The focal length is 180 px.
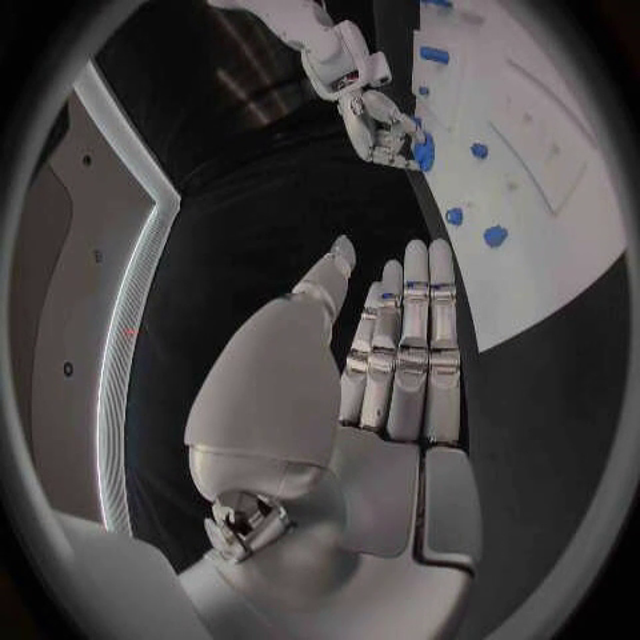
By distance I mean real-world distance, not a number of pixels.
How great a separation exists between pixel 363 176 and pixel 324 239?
45.1 centimetres

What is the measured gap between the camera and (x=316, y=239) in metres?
0.815

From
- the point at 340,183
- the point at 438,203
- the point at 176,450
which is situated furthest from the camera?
the point at 340,183

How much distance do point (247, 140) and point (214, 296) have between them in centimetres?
109.3

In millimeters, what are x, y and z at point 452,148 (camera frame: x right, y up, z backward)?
(184, 195, -168)

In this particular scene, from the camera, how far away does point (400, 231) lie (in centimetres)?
74.5

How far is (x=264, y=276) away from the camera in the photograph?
80.4 cm

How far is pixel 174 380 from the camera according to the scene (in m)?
0.733

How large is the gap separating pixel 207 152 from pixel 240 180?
1.438 feet

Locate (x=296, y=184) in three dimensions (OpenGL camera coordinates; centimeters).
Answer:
(-15.3, 67.0, -98.0)

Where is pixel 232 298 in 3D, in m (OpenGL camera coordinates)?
(-0.429, 0.090, -0.804)

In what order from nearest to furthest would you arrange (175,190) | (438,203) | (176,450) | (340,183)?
1. (438,203)
2. (176,450)
3. (340,183)
4. (175,190)

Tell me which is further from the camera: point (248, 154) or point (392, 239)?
point (248, 154)

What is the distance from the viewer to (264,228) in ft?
2.966

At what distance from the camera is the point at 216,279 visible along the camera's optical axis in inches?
33.99

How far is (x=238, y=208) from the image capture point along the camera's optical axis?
1.021 metres

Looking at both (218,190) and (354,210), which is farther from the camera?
(218,190)

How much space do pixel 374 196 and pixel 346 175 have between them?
0.761 ft

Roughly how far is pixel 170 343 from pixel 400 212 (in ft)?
4.440

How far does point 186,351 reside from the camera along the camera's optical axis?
30.32 inches

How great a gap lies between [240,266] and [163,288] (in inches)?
27.31

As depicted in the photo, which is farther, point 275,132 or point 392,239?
point 275,132

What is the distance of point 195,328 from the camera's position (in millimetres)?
799
